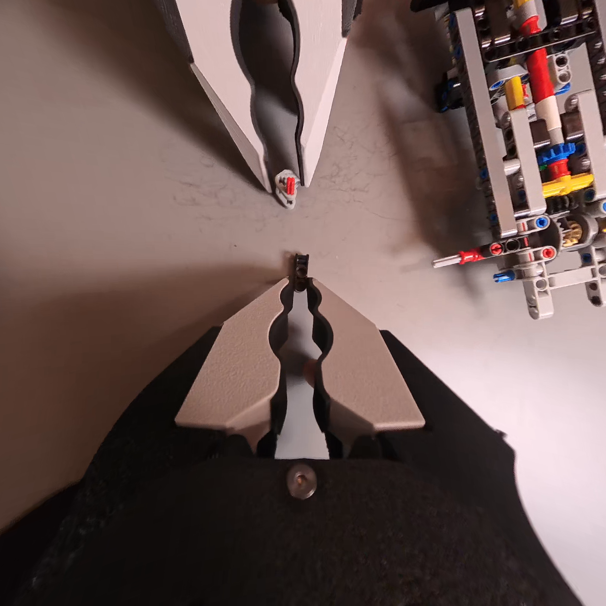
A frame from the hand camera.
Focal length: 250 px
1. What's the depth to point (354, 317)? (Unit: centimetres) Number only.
10.1
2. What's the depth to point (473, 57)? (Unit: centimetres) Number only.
12.9
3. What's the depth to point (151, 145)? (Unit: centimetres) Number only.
15.3
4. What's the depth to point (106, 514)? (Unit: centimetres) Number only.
4.8
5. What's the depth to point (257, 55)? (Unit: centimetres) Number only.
16.4
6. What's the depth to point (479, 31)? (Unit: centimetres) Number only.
12.9
